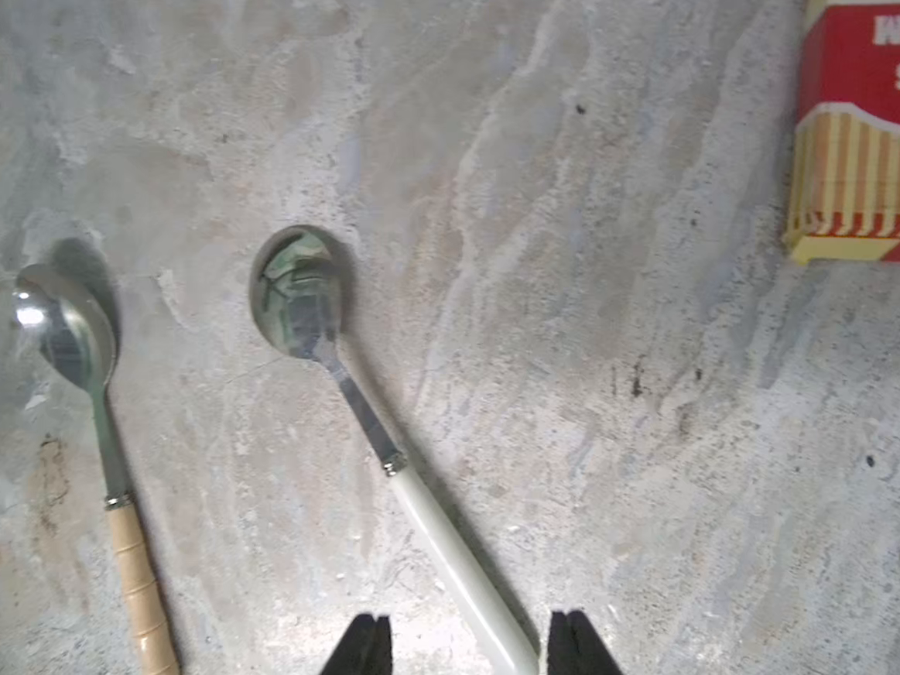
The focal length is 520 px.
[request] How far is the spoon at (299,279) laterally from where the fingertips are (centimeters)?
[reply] Around 5.9 cm left.
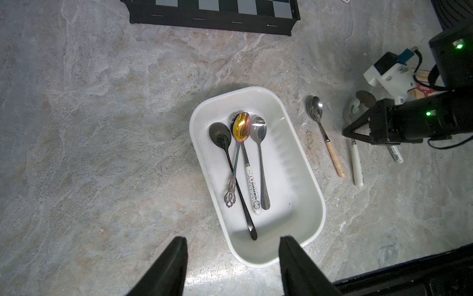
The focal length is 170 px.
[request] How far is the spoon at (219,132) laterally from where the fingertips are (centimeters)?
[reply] Around 2.7 cm left.
